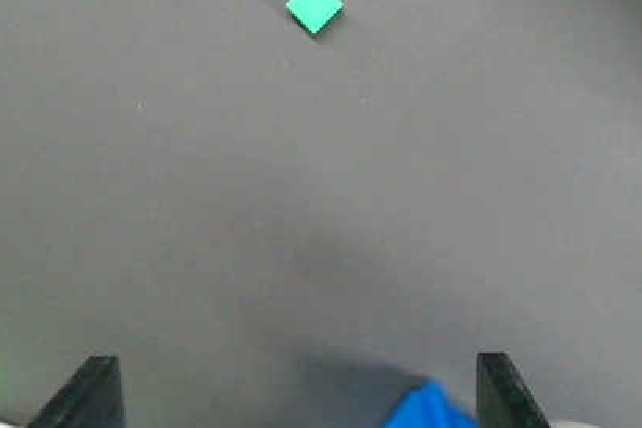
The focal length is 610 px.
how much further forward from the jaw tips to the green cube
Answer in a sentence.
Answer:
The forward distance from the fingertips along the approach axis to the green cube is 398 mm.
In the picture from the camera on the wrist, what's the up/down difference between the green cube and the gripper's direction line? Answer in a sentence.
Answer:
According to the wrist camera, the green cube sits relative to the claw's center line at 174 mm up.
